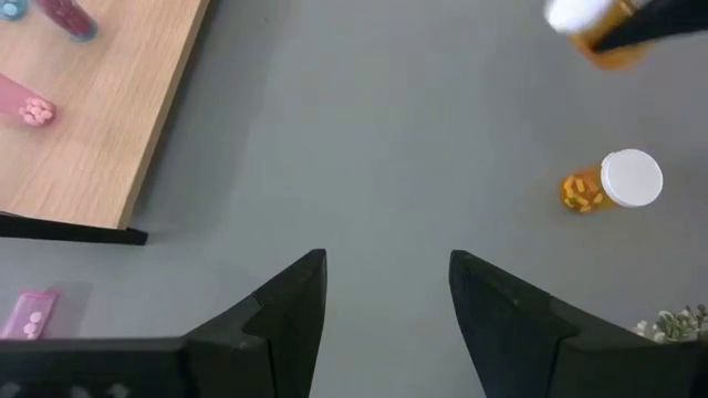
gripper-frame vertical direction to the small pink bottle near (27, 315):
down
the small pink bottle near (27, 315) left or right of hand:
left
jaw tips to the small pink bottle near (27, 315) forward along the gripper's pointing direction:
5 in
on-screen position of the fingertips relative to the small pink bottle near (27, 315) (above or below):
above
